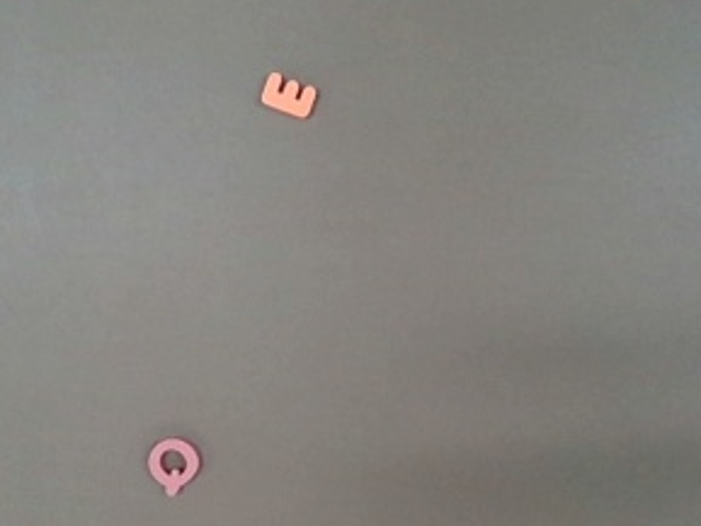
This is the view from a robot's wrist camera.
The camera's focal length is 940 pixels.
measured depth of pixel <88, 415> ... 613 millimetres
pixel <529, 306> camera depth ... 622 millimetres
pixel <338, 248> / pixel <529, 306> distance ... 131 millimetres
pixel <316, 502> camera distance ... 621 millimetres
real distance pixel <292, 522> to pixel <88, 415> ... 154 millimetres
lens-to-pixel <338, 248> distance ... 616 millimetres
